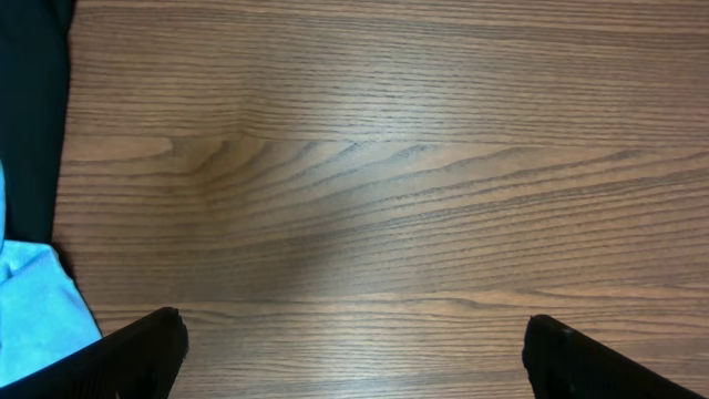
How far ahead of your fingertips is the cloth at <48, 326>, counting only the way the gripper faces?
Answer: 11.5 cm
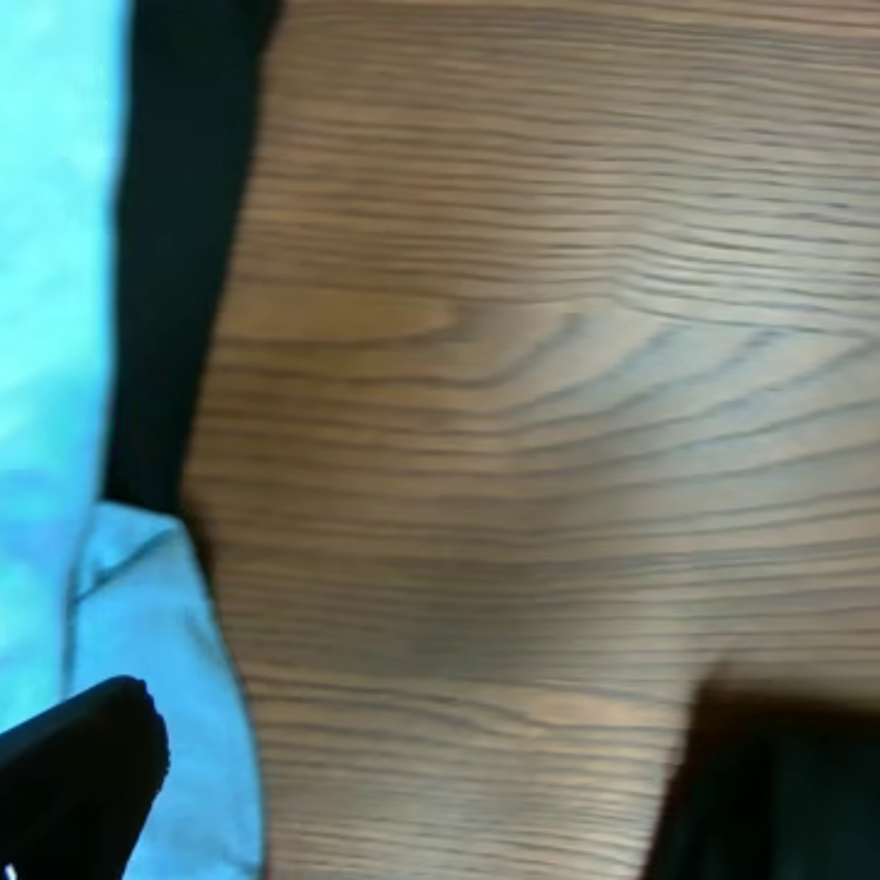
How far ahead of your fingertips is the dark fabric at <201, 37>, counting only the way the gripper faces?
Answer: 17.8 cm
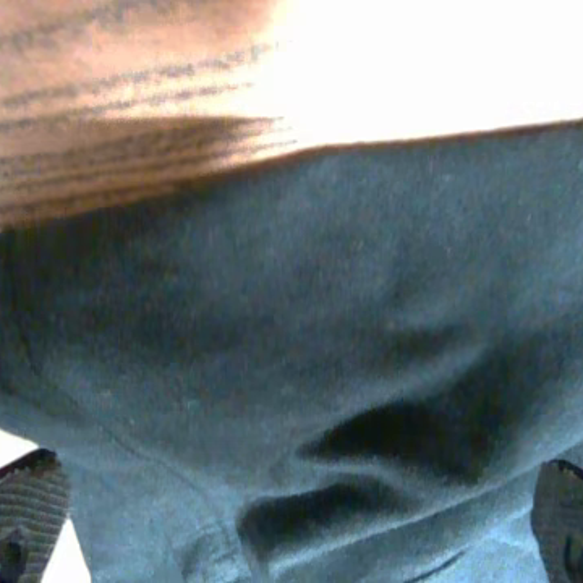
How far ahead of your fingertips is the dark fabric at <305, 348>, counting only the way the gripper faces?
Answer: 3.5 cm
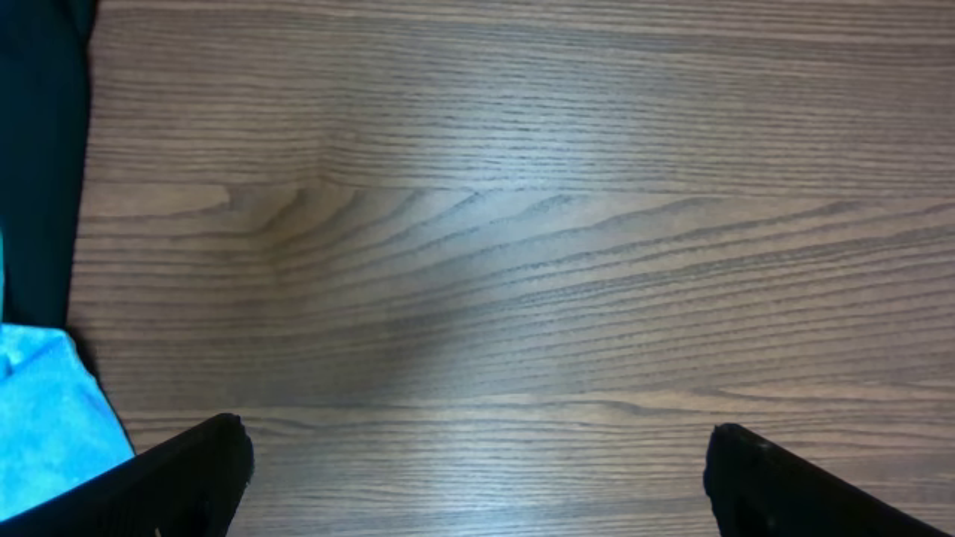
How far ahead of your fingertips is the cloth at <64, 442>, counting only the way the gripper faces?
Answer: 11.5 cm
